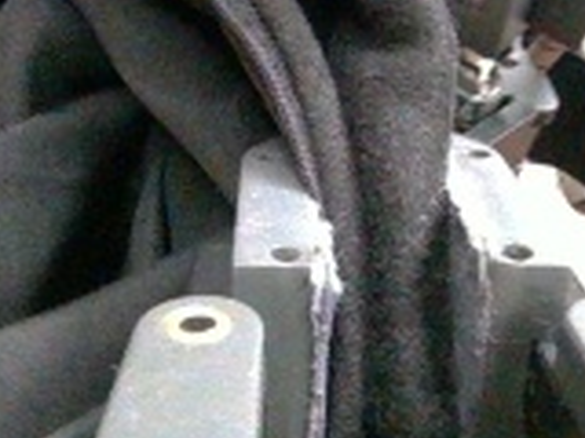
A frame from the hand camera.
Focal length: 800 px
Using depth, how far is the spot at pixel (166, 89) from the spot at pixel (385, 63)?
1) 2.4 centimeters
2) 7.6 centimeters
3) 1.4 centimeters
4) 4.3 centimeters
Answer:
4
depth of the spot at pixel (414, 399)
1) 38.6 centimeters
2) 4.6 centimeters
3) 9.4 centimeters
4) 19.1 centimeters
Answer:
3
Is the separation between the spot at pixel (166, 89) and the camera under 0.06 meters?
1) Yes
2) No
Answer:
2
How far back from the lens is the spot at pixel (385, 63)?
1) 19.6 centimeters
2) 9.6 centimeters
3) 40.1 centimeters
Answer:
2
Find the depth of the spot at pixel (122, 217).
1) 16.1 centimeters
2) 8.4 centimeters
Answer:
1
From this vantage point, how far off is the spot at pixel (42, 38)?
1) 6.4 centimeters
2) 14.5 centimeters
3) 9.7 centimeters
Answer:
2
